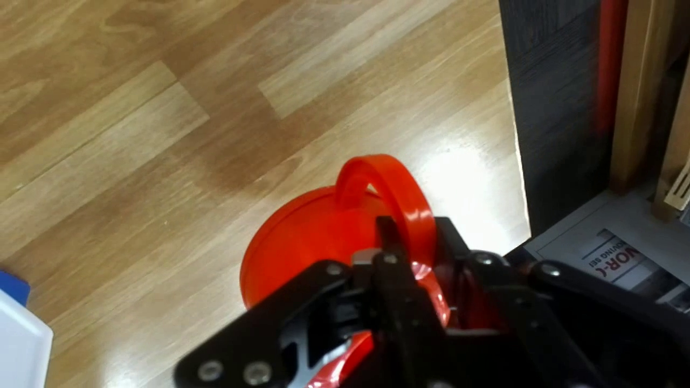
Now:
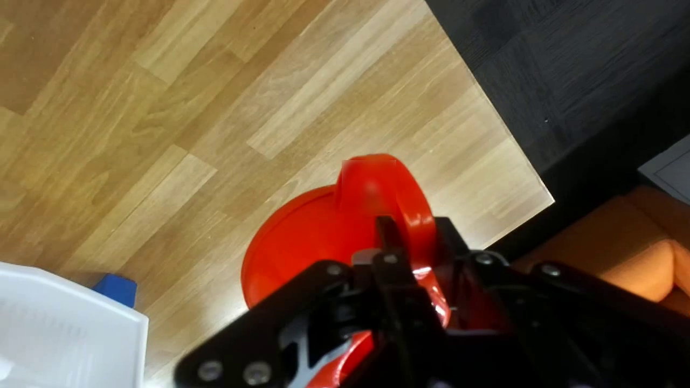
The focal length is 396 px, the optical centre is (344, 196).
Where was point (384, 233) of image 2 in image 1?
on the gripper
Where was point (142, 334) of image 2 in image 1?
[42, 354]
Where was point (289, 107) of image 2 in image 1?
[323, 49]
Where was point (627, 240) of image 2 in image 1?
hidden
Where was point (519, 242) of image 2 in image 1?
hidden
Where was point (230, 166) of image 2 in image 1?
[228, 117]
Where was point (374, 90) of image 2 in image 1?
[418, 55]
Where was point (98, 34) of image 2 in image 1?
out of view
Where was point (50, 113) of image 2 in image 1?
out of view
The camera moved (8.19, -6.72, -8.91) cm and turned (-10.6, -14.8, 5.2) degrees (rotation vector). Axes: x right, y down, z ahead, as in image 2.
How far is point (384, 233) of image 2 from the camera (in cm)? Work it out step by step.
Same point in image 1: it moves with the camera, so can't triangulate
Depth by eye ≈ 15.0 cm
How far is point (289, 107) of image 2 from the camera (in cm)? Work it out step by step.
Same point in image 1: (323, 49)
Lens distortion: small
Corrected for the turn = (323, 49) rotated by (10.6, 14.8, -5.2) degrees = (411, -47)
Parallax in y = -47 - 107 = -154 px
Pixels from centre = -47 - 196 = -243 px
Depth = (focal length · move down - pixels from centre · move ahead) / parallax = (396 · (-6.72) - (-243) · (-8.91)) / (-154) = (-2661.12 - 2165.13) / (-154) = -4826.25 / (-154) = 31.3 cm
